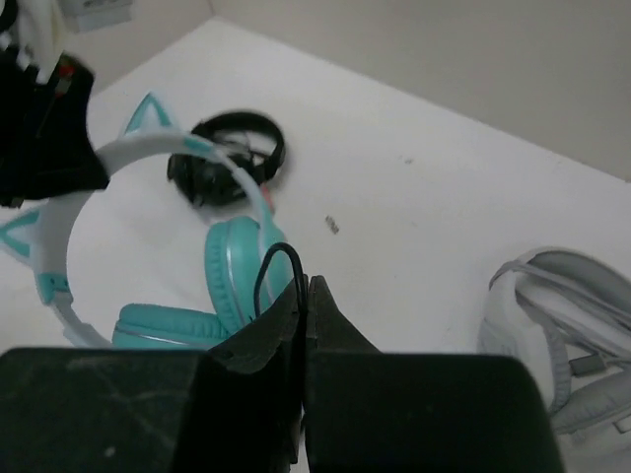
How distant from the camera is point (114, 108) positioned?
2.294 feet

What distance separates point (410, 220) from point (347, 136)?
7.43 inches

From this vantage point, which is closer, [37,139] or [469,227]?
[37,139]

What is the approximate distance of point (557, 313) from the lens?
45.2cm

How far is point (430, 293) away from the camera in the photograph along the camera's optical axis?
48.5 cm

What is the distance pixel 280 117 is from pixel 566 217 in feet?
1.542

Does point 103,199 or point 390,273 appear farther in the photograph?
point 103,199

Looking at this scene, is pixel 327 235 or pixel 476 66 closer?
pixel 327 235

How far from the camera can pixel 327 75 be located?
726 mm

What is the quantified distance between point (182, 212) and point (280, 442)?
543 millimetres

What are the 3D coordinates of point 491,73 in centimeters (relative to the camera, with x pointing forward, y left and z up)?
(57.0, -24.8, 23.8)

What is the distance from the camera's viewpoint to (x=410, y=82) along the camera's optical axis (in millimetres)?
671

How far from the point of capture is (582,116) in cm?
53.6

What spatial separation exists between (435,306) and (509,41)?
1.226ft

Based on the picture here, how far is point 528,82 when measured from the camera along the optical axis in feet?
1.794

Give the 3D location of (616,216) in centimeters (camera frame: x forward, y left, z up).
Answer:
(53.5, -40.9, 2.4)

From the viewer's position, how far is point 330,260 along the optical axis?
1.691ft

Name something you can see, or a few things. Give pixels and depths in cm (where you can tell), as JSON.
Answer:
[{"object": "teal cup", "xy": [232, 263], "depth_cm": 25.4}, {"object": "thin black cable", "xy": [269, 258]}]
